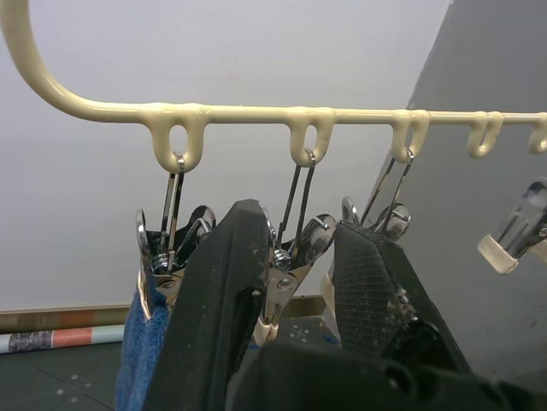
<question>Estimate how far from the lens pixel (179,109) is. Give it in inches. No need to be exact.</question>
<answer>5</answer>
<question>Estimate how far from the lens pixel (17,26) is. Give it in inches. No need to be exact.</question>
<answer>3</answer>
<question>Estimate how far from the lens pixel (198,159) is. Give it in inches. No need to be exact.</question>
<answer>6</answer>
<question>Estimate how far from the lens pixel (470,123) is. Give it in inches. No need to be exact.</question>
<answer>7</answer>
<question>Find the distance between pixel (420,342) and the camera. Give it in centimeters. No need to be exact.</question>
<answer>6</answer>
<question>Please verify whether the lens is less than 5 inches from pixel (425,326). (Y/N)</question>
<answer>Y.</answer>
